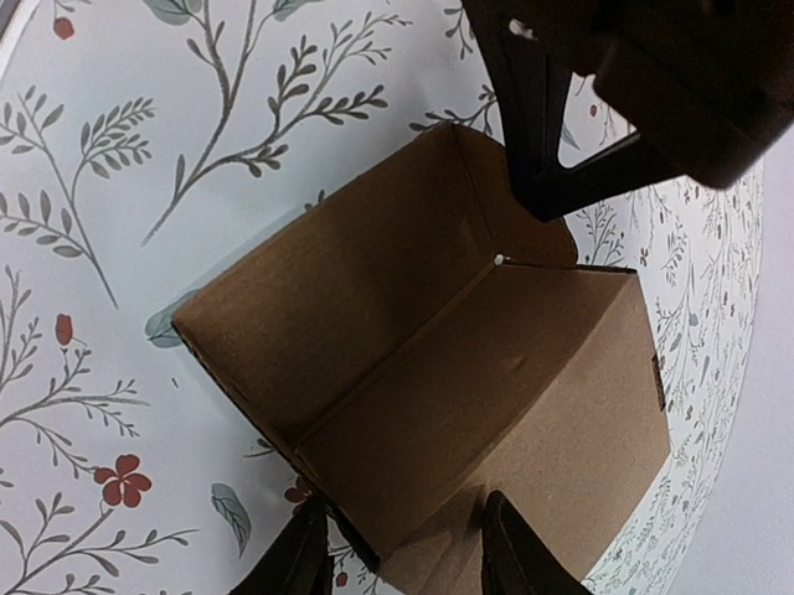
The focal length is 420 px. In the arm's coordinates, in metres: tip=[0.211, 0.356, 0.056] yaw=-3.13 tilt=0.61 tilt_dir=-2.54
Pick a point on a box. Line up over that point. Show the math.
Box: pixel (417, 341)
Spot straight below the gripper: (403, 513)
Offset right in the picture ≈ 0.030 m
Offset up in the picture ≈ 0.032 m
Picture right, in the arm's axes = (cos(yaw), sin(yaw)) = (cos(-3.13), sin(-3.13)) = (-1.000, -0.012)
Picture up, in the arm's axes = (-sin(yaw), cos(yaw)) = (0.012, -1.000)
Move = offset right × picture right + offset up × picture up = 0.030 × (-1.000, -0.012) + 0.032 × (0.012, -1.000) = (-0.030, -0.032) m
Goal = tip + move = (0.211, 0.356) + (-0.030, -0.032) = (0.181, 0.324) m
Distance to move = √((-0.030)² + (-0.032)²) = 0.044 m
Lined up already (within 0.02 m)? 0.044 ≥ 0.02, so no
